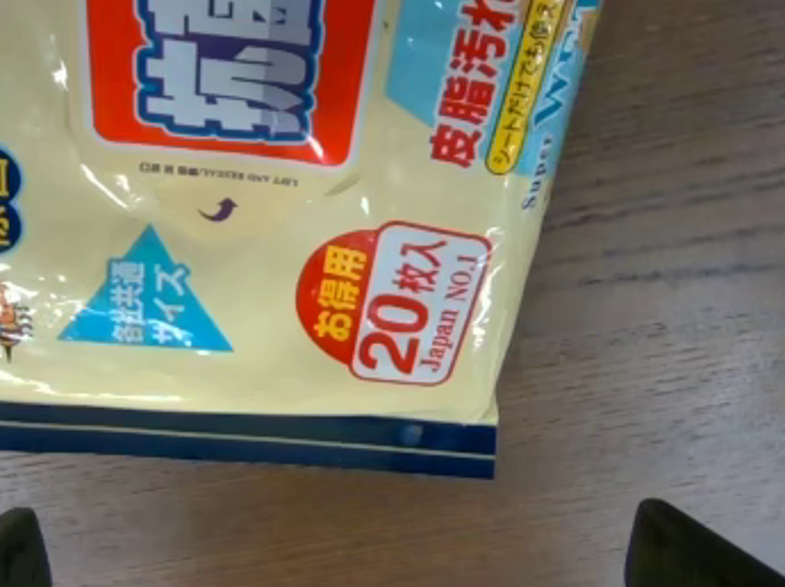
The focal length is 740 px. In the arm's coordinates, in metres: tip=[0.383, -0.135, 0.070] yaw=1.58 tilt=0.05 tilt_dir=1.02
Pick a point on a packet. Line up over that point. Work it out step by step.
Packet: at (208, 78)
Spot straight below the gripper: (326, 318)
Error right in the picture ≈ -0.020 m
Error up in the picture ≈ 0.048 m
Picture right, in the arm's axes = (cos(yaw), sin(yaw)) = (cos(1.58), sin(1.58)) = (-0.009, 1.000)
Picture up, in the arm's axes = (-sin(yaw), cos(yaw)) = (-1.000, -0.009)
Move = error right · picture right + error up · picture up = -0.020 · (-0.009, 1.000) + 0.048 · (-1.000, -0.009) = (-0.048, -0.020) m
Target = tip + move = (0.383, -0.135) + (-0.048, -0.020) = (0.335, -0.155) m
Length of the move = √((-0.048)² + (-0.020)²) = 0.052 m
Already lined up (within 0.02 m)? 0.052 ≥ 0.02, so no
